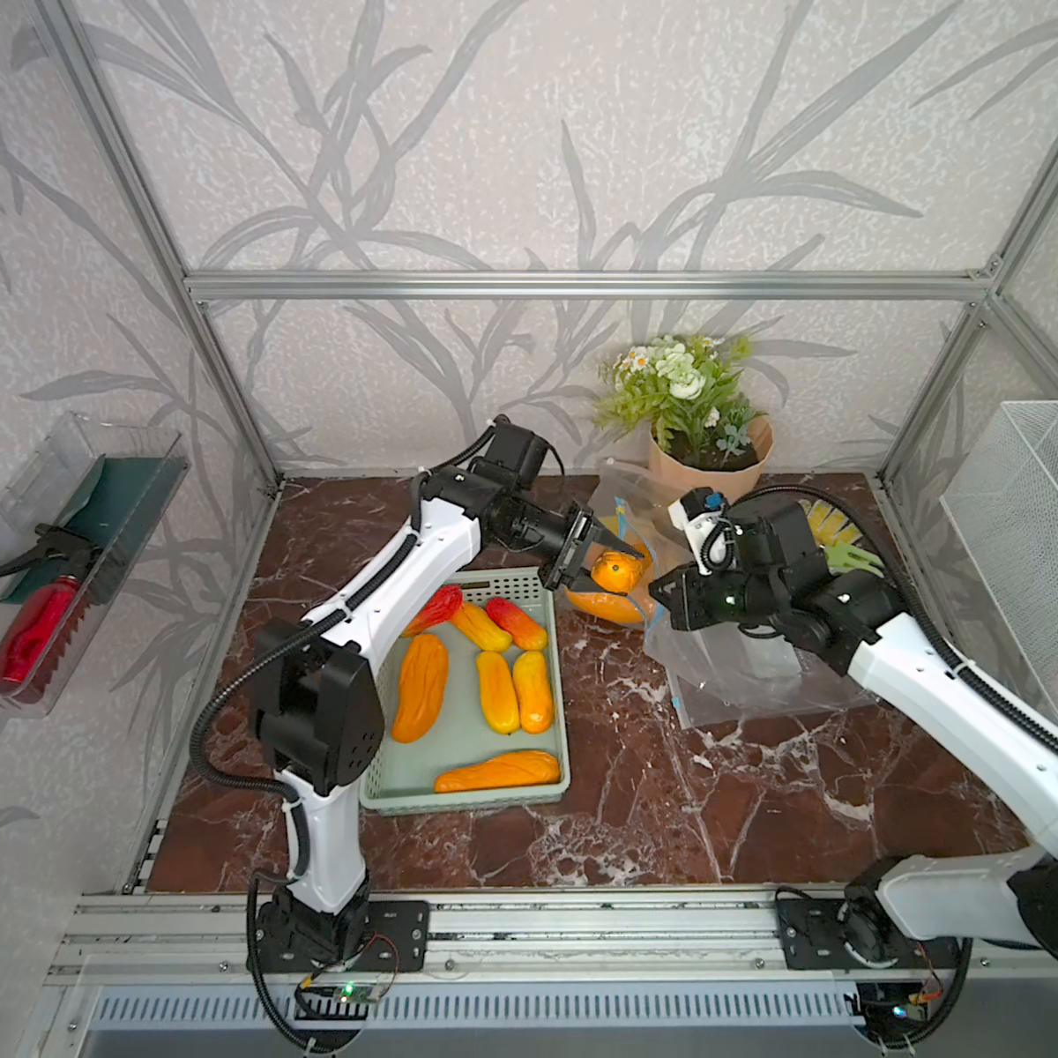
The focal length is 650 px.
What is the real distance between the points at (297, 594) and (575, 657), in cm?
46.6
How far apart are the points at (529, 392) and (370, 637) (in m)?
0.717
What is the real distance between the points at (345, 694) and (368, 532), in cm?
70.1
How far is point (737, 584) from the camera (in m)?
0.649
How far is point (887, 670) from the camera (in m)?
0.509
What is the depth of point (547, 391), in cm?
113.7
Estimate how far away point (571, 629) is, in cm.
102.0
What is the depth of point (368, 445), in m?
1.221
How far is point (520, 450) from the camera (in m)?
0.692
